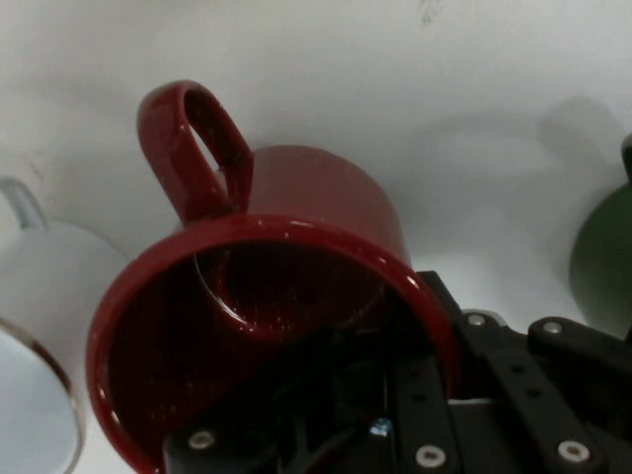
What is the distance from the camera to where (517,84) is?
222mm

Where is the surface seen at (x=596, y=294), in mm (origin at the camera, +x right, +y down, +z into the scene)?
(111, 23, 239)

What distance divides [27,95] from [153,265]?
0.144 metres

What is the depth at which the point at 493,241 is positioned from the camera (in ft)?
0.812

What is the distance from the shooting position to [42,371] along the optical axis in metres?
0.188

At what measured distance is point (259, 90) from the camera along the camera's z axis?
23.0 centimetres

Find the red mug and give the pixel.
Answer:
(296, 257)

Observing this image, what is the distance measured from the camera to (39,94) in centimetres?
23.9

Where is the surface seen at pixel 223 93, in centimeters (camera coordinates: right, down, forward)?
(-3.6, -5.5, 23.1)

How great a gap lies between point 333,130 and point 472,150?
55 millimetres

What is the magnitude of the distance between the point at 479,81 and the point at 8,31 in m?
0.179

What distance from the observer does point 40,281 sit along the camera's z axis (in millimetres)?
212

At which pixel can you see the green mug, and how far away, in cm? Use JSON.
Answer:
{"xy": [605, 263], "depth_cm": 23.2}

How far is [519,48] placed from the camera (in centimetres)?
21.6

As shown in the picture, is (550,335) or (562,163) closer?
(550,335)

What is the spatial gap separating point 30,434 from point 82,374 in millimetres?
32

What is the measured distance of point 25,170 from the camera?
0.250 m

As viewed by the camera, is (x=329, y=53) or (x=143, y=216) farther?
(x=143, y=216)

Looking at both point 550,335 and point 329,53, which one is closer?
point 550,335
